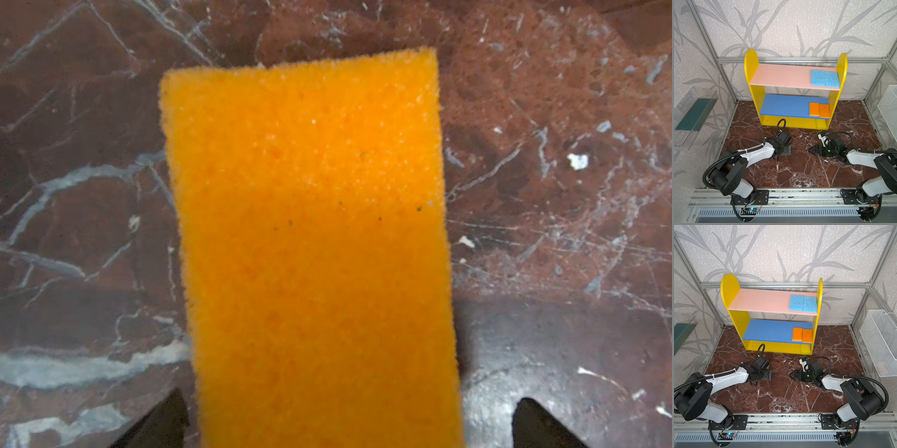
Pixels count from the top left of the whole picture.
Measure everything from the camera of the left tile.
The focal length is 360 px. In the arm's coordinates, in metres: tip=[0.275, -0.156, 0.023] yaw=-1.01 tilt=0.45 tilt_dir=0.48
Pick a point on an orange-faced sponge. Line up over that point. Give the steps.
Orange-faced sponge: at (314, 275)
Where the gripper would land: (344, 422)
Error right in the image ≈ -0.008 m
Error up in the image ≈ 0.038 m
Image right, in the arm's axes = (cos(yaw), sin(yaw)) = (cos(-1.01), sin(-1.01)) = (0.532, -0.847)
Image up, in the arm's axes = (-sin(yaw), cos(yaw)) = (0.847, 0.532)
Move = error right × image right + error up × image up = -0.008 × (0.532, -0.847) + 0.038 × (0.847, 0.532) = (0.028, 0.027) m
New position = tip + move = (0.275, -0.156) + (0.028, 0.027) = (0.303, -0.129) m
Length of the move = √(0.028² + 0.027²) = 0.039 m
Lined up already (within 0.02 m)? 0.039 ≥ 0.02, so no
